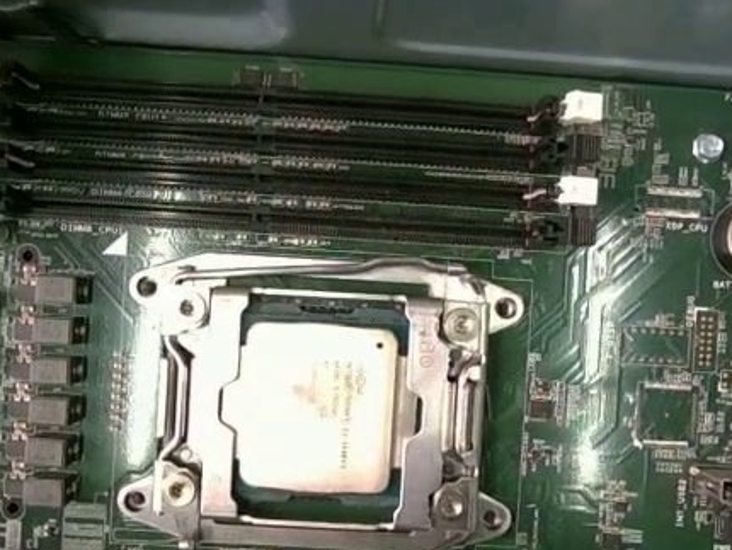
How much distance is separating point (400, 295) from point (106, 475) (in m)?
0.09

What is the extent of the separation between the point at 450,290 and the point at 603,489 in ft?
0.22

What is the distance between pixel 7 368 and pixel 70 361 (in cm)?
2.0

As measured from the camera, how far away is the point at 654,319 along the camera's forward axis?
0.589 ft

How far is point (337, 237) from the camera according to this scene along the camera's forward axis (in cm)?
17.7

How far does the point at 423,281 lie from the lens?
17.5 centimetres

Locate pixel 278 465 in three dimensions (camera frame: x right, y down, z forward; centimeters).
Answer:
(-2.2, 4.8, 16.7)

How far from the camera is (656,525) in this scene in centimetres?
17.7

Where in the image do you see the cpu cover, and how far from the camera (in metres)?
(205, 404), 0.169 metres

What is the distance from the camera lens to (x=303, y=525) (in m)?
0.17

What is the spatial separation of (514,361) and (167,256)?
0.313ft

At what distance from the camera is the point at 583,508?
17.7 centimetres

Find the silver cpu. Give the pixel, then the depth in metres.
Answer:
(317, 411), 0.168 metres

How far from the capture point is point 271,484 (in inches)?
6.58

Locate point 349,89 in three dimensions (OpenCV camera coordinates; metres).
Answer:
(-0.004, -0.048, 0.179)

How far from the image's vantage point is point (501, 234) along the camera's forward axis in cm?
17.7
